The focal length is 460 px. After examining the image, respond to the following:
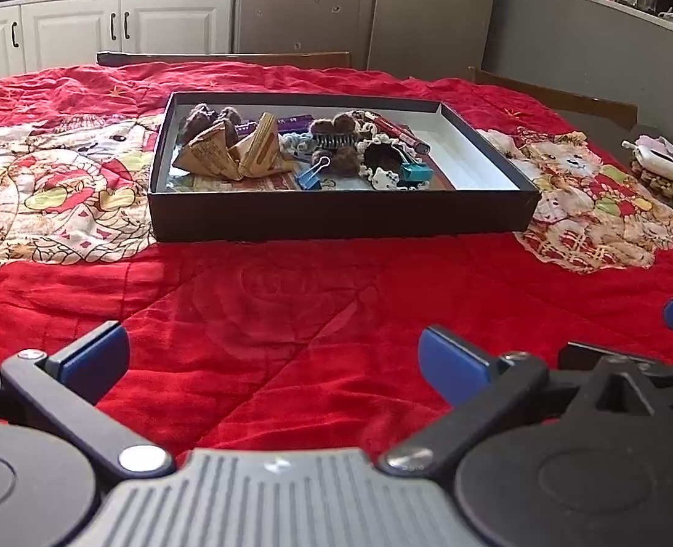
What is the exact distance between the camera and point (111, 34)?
1.483m

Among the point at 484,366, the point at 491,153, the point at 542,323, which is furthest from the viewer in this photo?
the point at 491,153

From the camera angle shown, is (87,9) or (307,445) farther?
(87,9)

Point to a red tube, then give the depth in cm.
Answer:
(398, 133), 43.9 cm

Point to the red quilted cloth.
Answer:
(260,299)

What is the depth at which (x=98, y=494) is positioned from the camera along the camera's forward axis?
0.053m

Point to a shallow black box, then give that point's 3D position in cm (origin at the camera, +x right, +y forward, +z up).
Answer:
(340, 216), at (0.3, 33.3, 4.1)

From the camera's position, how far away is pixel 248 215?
12.35 inches

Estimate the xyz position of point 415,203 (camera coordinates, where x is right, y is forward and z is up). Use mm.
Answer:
(60, 341, 52)

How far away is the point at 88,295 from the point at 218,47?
1.674 m

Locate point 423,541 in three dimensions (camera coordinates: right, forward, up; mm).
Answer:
(12, 50, -34)

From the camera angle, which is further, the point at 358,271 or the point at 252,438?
the point at 358,271

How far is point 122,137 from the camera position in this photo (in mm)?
426

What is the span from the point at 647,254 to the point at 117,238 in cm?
49.4

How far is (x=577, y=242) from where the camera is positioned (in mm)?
389

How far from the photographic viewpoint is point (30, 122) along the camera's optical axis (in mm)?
432

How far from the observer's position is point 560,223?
1.341 ft

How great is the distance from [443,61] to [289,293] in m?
1.508

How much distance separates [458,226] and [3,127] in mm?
508

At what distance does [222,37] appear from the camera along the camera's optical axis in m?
1.607
